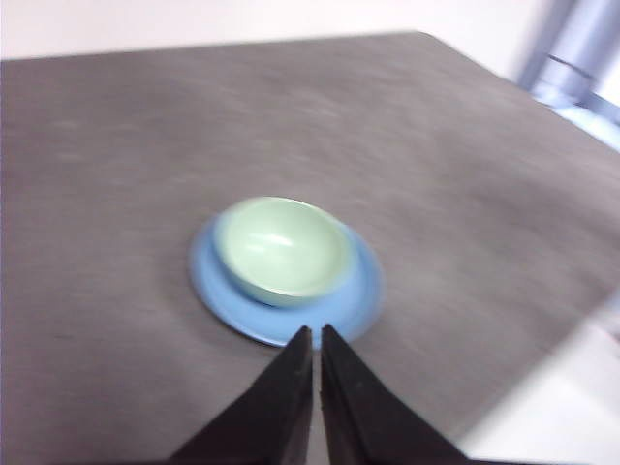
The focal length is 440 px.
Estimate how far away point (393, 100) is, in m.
0.878
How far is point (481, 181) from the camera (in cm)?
73.1
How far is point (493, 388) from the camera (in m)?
0.452
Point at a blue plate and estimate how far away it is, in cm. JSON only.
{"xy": [350, 309], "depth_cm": 47.5}
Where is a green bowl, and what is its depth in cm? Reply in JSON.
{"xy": [283, 247], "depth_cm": 52.2}
